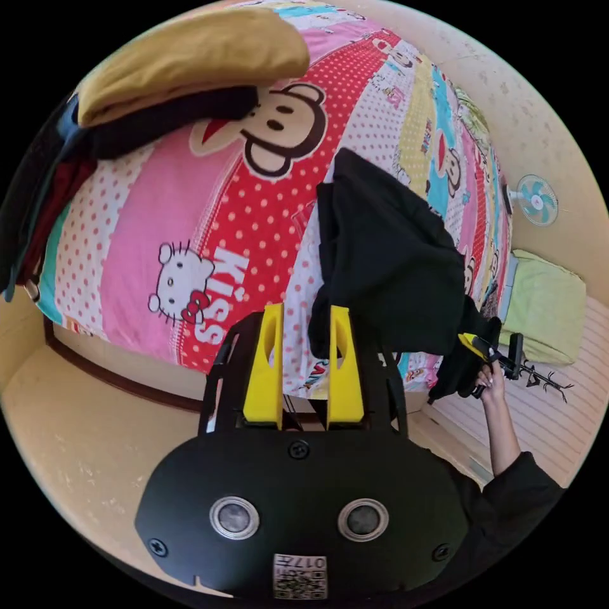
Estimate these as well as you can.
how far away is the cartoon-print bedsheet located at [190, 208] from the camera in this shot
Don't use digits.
Eighteen centimetres.
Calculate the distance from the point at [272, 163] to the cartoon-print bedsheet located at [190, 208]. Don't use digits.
Thirteen centimetres.
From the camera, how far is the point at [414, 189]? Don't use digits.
Thirty centimetres.
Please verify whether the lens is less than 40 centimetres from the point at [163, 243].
Yes.
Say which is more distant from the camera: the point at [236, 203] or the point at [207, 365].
The point at [207, 365].
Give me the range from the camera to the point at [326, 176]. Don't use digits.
Twenty-three centimetres.
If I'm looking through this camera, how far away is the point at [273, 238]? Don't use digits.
Twenty-three centimetres.
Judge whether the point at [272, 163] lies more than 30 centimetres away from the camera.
No.
